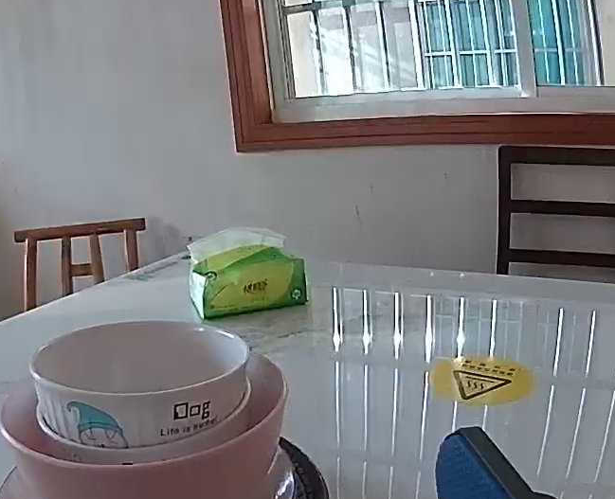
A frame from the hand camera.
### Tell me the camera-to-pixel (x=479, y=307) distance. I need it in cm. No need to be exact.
68

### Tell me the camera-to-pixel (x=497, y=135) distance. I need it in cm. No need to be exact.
127

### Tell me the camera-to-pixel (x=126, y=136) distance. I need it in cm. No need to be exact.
171

